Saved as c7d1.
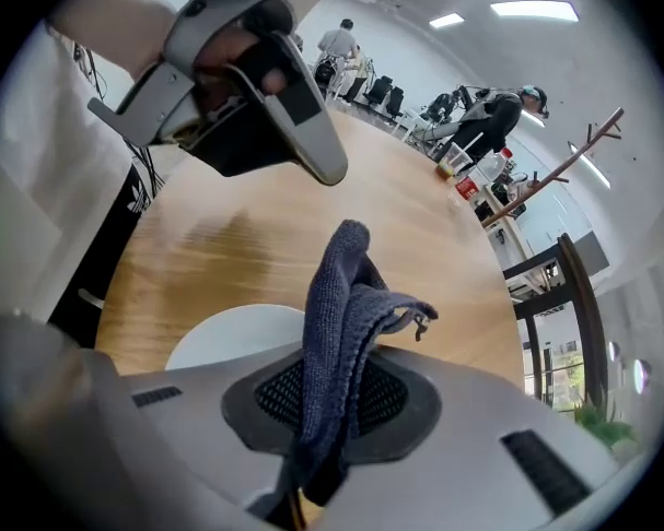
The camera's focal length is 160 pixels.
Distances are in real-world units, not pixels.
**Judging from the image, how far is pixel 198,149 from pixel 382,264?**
about 21.3 centimeters

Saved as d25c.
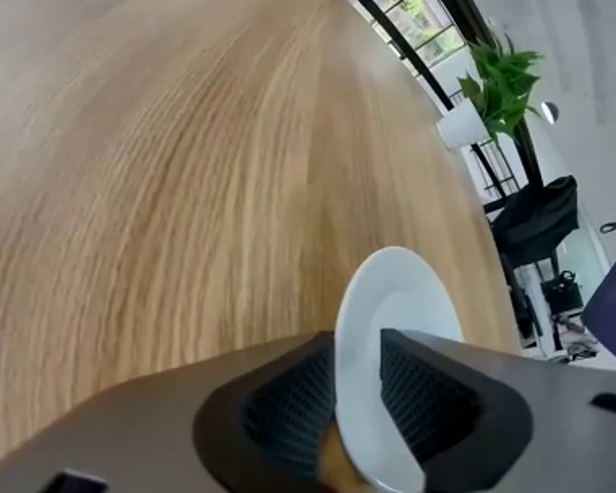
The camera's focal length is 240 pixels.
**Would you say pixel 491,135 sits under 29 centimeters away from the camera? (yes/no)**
no

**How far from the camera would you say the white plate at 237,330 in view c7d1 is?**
about 10.6 centimeters

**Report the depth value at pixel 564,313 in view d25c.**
about 204.5 centimeters

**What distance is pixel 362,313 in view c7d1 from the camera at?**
about 7.4 centimeters

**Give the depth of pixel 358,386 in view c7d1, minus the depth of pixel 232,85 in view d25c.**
-5.3 centimeters

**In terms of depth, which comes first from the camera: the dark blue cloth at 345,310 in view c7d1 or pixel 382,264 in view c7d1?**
the dark blue cloth at 345,310 in view c7d1

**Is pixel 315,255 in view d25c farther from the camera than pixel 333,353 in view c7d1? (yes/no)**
yes

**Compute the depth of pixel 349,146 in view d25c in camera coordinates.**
about 17.6 centimeters

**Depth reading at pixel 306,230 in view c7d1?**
about 17.7 centimeters

